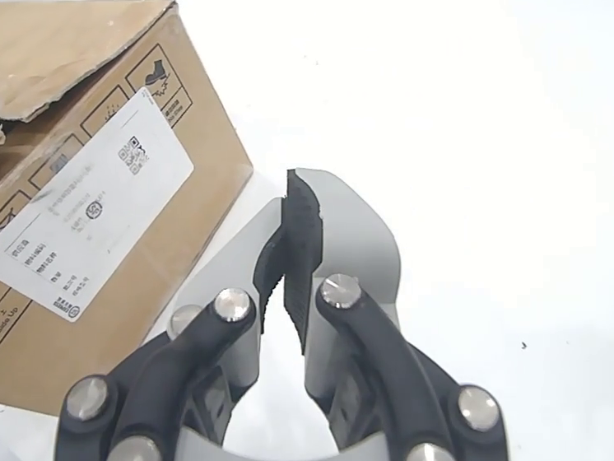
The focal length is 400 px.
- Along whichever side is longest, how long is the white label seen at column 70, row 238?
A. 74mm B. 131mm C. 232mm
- B. 131mm
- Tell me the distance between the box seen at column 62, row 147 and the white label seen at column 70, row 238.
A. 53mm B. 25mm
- A. 53mm
